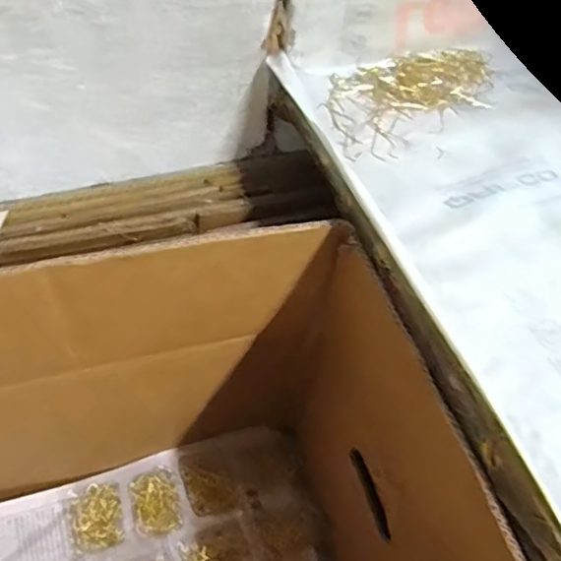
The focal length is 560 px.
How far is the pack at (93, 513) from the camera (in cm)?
66.3
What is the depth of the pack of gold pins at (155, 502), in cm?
67.4
